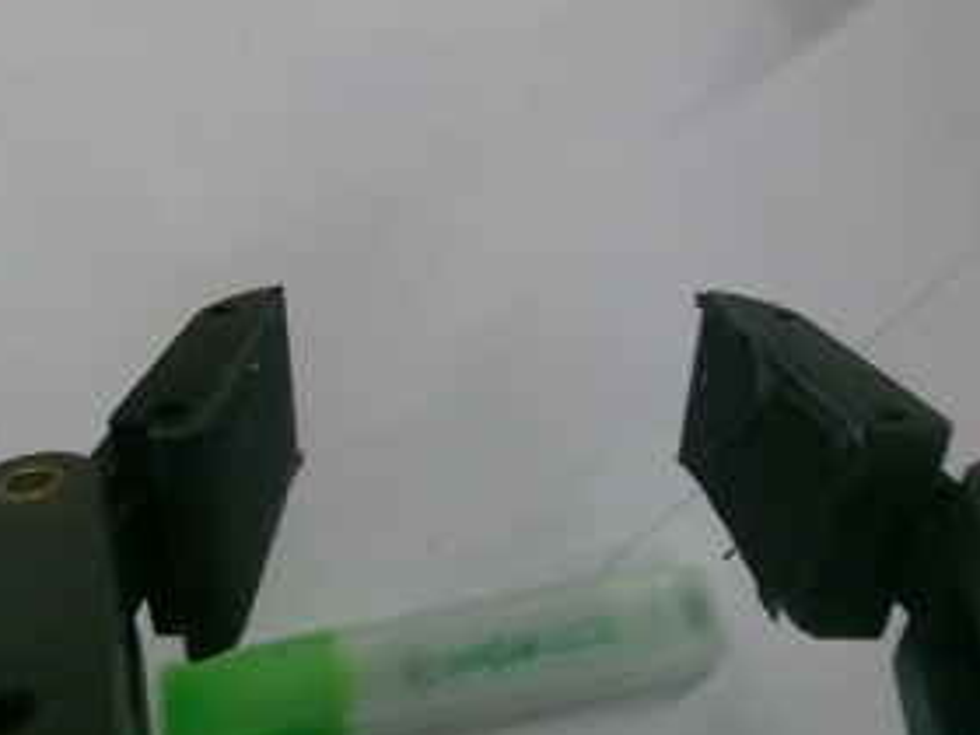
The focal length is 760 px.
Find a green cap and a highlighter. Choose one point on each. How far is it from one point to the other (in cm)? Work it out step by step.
Green cap: at (257, 705), depth ~ 16.0 cm
Highlighter: at (607, 635), depth ~ 17.2 cm
Difference in the image plane ~ 7.7 cm
Depth difference = 17.2 - 16.0 = 1.2 cm
Total distance = sqrt(difference in the image plane**2 + depth difference**2) = sqrt(7.7**2 + 1.2**2) = 7.8 cm
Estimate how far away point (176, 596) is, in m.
0.086
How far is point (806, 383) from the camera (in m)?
0.087
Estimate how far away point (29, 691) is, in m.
0.055
